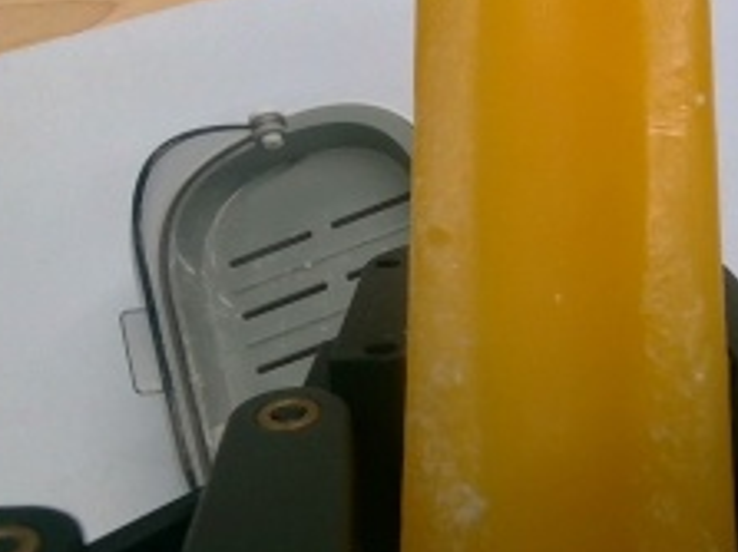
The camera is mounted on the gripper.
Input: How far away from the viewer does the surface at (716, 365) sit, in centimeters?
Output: 7 centimeters, roughly.
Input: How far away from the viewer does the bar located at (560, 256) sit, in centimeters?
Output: 7 centimeters, roughly.
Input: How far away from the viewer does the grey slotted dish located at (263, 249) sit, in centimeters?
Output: 21 centimeters, roughly.
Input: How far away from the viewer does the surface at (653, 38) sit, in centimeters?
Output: 8 centimeters, roughly.
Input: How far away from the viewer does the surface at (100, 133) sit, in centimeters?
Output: 26 centimeters, roughly.
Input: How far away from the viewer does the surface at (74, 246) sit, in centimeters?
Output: 25 centimeters, roughly.
